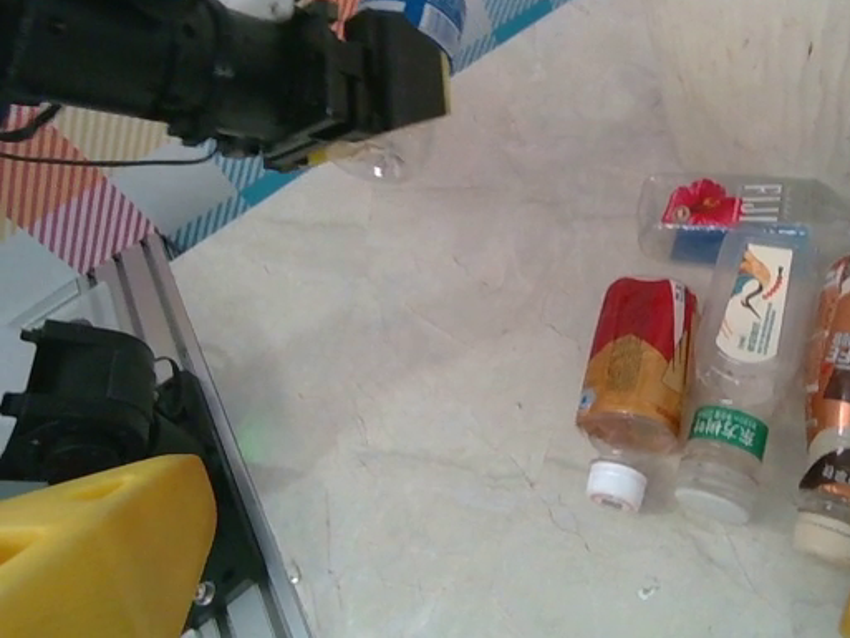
Measured in the wrist cam image, the bin at (829, 25)'s vertical distance from the end effector's aim line is twenty-six millimetres up.
The white-capped bottle at (416, 2) lies ahead of the gripper tips, along the gripper axis, by three hundred seven millimetres.
To be in line with the bin at (829, 25), the fingertips should slide one hundred fifty-five millimetres right.
To be in line with the white-capped bottle at (416, 2), the fingertips should slide sixty-one millimetres left.
